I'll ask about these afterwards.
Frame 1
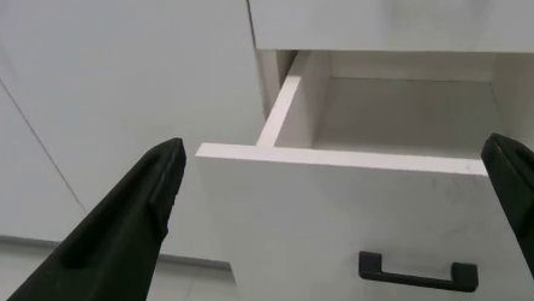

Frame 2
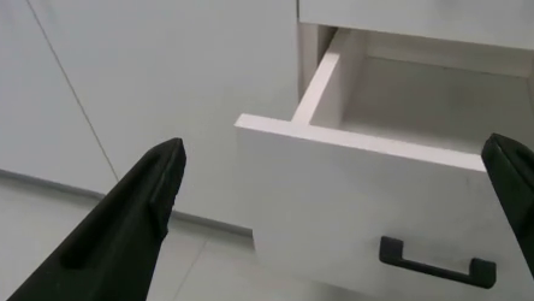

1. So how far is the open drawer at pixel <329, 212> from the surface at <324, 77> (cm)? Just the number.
16
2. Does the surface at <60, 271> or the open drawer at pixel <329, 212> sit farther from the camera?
open drawer at pixel <329, 212>
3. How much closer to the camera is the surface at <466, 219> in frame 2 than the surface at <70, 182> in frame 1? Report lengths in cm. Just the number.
39
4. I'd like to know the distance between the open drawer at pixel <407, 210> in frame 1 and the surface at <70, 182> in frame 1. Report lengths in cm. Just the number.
58
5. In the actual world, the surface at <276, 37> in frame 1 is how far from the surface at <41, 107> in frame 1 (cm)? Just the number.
36
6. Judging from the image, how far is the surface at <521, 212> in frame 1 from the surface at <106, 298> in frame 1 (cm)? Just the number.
10
